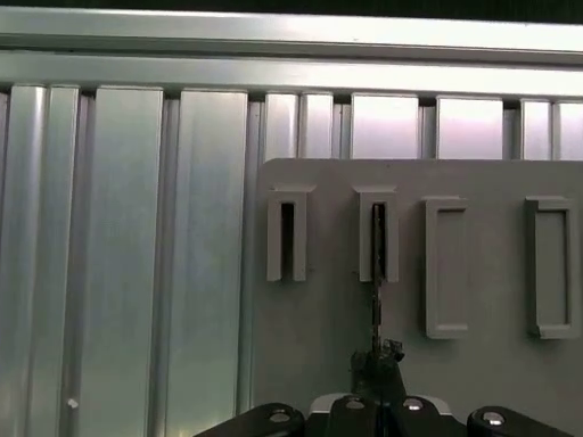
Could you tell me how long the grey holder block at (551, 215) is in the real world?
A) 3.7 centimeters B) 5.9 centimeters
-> B) 5.9 centimeters
